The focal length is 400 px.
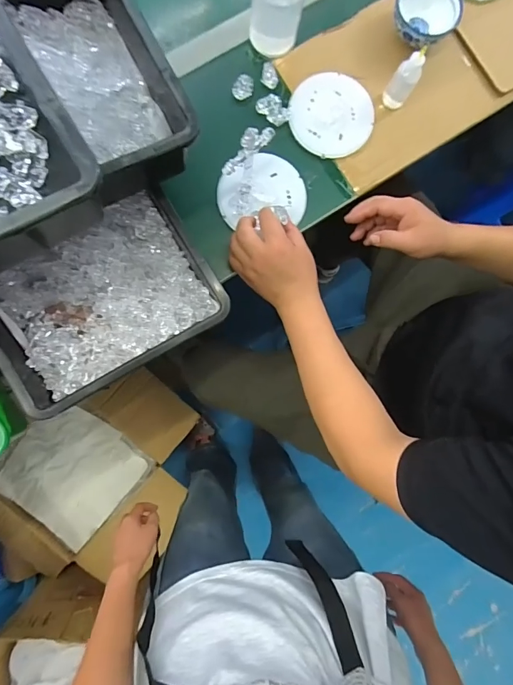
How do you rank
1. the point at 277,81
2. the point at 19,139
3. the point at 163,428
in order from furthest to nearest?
the point at 163,428 > the point at 277,81 > the point at 19,139

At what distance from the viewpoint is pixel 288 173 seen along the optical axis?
61.1cm

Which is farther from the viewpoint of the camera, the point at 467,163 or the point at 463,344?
the point at 467,163

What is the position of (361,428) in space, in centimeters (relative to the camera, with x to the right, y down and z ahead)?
(13.0, 10.7, 49.3)

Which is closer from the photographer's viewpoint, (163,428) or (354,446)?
(354,446)

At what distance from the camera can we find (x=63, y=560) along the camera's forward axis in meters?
1.046

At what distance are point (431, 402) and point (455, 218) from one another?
1103mm

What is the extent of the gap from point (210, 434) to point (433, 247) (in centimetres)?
89.5

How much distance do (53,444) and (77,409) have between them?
0.346 ft

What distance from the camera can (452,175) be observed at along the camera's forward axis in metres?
1.337

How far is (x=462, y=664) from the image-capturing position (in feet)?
4.543

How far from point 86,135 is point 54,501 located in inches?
36.09

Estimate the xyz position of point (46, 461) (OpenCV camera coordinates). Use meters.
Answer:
(-0.546, 0.310, 1.030)

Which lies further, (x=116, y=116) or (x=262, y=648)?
(x=116, y=116)

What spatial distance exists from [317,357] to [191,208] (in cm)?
33.2

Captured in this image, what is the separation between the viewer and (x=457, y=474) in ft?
1.298

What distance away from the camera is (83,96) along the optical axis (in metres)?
0.464

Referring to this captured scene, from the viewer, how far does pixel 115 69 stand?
1.570 ft

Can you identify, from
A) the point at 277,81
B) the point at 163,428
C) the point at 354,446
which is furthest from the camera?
the point at 163,428

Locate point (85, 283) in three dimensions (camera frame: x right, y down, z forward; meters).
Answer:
(-0.238, -0.081, 0.551)

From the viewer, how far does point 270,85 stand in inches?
24.34

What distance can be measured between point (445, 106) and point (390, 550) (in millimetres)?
1330

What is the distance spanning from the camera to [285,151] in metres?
0.628
